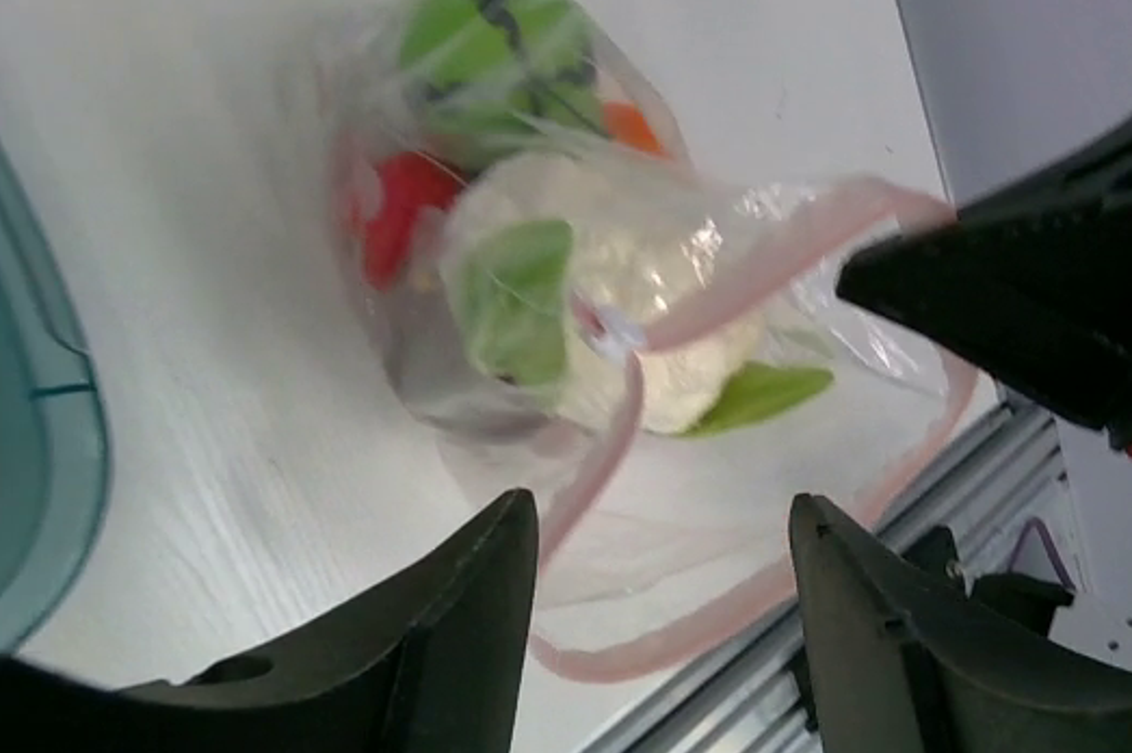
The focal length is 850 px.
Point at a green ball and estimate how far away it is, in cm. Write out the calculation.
Pixel: (496, 59)
Opposite edges: (412, 86), (589, 36)
Apparent span = √((589 − 412)² + (86 − 36)²) = 184 px
Real span ≈ 7.3 cm
Depth = focal length × real span / apparent span = 850 × 7.3 / 184 = 33.7 cm
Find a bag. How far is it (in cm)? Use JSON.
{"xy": [669, 425], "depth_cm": 28.7}
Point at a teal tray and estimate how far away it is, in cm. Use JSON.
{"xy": [44, 425], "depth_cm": 25.8}
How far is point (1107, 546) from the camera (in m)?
0.840
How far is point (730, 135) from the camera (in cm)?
55.3
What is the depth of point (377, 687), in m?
0.068
